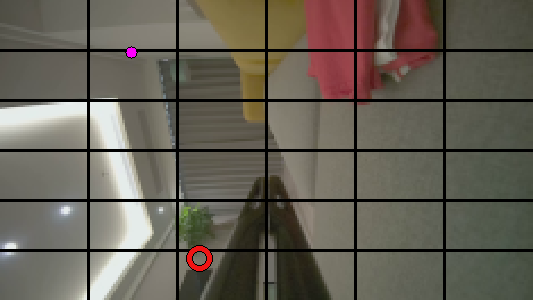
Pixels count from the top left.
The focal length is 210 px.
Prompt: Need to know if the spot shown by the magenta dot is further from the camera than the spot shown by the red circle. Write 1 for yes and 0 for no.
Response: 0

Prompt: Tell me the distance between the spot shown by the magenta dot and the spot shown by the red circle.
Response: About 10.3 ft

